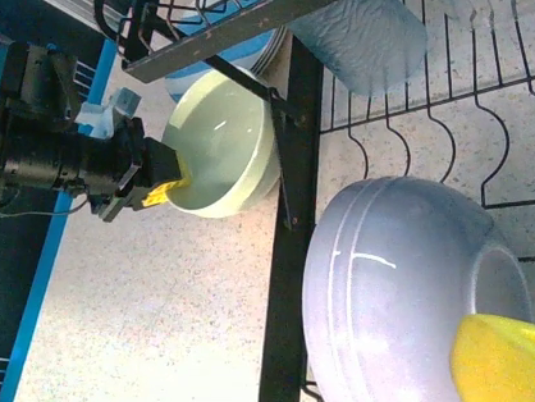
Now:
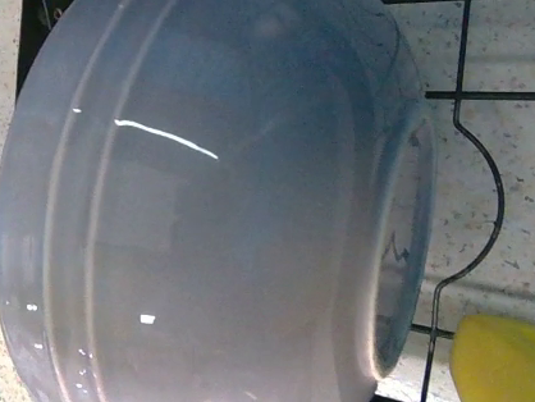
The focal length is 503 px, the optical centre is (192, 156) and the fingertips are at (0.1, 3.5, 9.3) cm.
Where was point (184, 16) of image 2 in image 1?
[376, 207]
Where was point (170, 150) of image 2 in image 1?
[376, 265]
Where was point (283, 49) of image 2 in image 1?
[424, 219]
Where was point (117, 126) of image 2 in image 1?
[353, 257]
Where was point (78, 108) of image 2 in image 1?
[336, 251]
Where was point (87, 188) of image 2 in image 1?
[344, 285]
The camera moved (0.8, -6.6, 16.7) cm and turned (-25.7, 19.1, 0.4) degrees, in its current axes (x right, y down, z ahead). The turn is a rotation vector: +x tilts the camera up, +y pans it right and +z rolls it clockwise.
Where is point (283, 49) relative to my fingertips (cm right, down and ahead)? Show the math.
Same point in image 1: (424, 219)
Lens distortion: small
Corrected for the turn = (424, 219) rotated by (25.7, -19.1, -0.4) degrees = (245, -11)
Disparity in y = -11 - 49 = -60 px
Pixels from centre = -11 - 156 = -167 px
Depth = (focal length * move down - pixels from centre * move ahead) / disparity = (503 * (-6.6) - (-167) * 16.7) / (-60) = (-3319.8 - (-2788.9)) / (-60) = -530.9 / (-60) = 8.8 cm
Right of the camera = (x - centre x) * depth / focal length = (283 - 192) * 8.8 / 503 = 1.6 cm
Down from the camera = (y - centre y) * depth / focal length = (49 - 156) * 8.8 / 503 = -1.9 cm
From the fingertips = (right, down, depth) - fingertips = (1.6, -1.9, 8.8) - (0.1, 3.5, 9.3) = (1.5, -5.4, -0.5) cm
Would closing now pinch that exact spot? no
